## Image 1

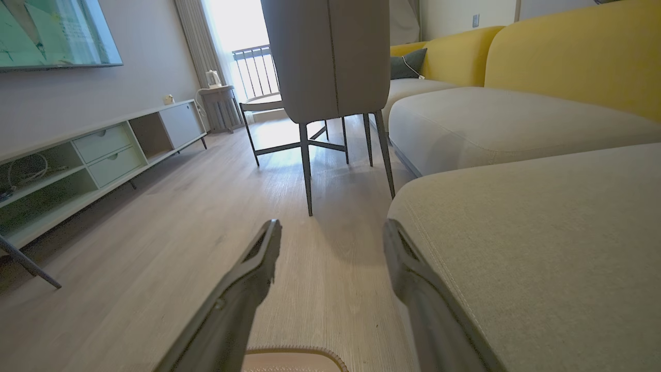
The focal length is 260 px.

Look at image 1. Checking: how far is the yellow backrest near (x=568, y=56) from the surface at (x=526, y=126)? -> 2.4 ft
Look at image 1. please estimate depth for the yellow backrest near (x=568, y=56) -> 3.5 ft
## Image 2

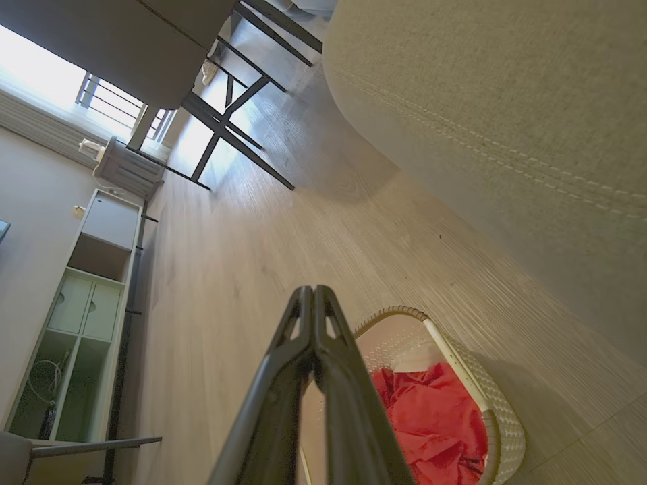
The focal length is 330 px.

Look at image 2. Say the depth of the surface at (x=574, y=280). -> 0.7 ft
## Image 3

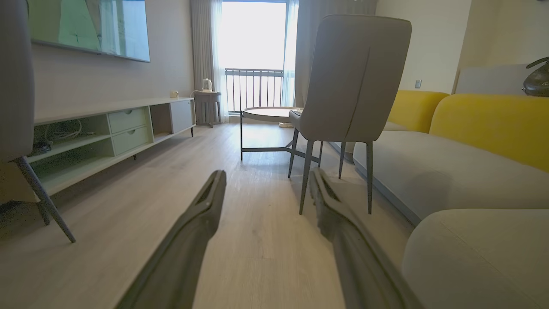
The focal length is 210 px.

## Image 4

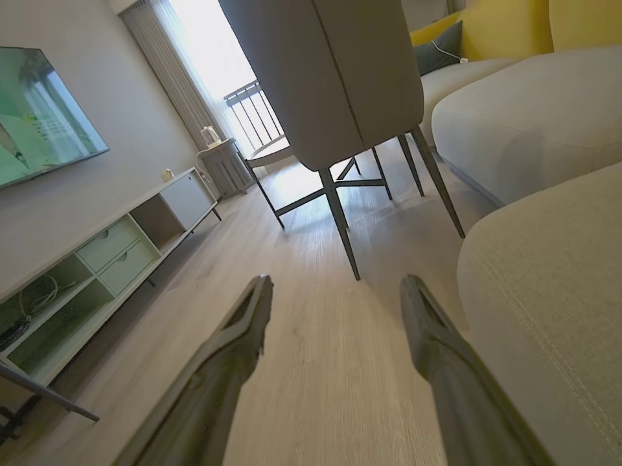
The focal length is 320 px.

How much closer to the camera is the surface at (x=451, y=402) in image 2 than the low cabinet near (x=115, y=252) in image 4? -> 4.6 ft
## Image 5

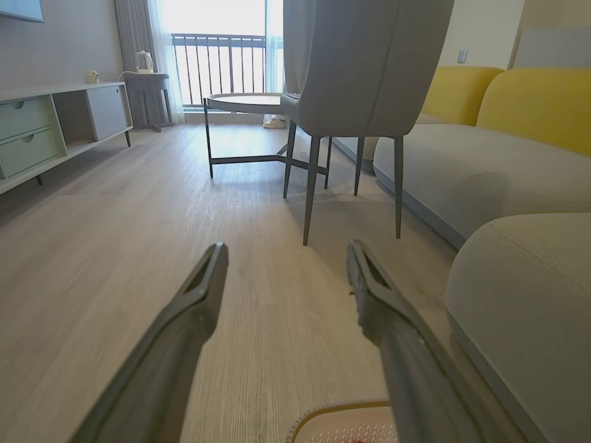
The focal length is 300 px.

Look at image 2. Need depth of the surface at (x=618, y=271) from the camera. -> 0.6 ft
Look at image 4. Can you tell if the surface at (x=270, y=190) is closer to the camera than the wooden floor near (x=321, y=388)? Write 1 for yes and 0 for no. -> 0
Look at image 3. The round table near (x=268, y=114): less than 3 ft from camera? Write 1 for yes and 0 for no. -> 0
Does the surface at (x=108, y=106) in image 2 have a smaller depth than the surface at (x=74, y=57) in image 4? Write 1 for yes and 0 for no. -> 0
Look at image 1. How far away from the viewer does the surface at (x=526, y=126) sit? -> 2.3 ft
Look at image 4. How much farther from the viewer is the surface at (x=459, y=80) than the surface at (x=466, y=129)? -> 1.5 ft
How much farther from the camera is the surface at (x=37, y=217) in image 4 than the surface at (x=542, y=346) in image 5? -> 4.7 ft
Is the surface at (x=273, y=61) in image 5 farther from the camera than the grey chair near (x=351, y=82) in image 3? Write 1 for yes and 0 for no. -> 1
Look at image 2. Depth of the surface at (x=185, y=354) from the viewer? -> 4.4 ft
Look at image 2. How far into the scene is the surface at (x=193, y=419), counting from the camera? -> 3.6 ft
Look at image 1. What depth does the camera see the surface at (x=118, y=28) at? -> 7.4 ft
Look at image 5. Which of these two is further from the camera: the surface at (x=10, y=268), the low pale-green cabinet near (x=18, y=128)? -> the low pale-green cabinet near (x=18, y=128)
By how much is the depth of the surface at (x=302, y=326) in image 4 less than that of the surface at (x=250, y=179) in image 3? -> 1.7 ft
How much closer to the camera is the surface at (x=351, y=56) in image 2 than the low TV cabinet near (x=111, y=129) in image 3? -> 3.5 ft
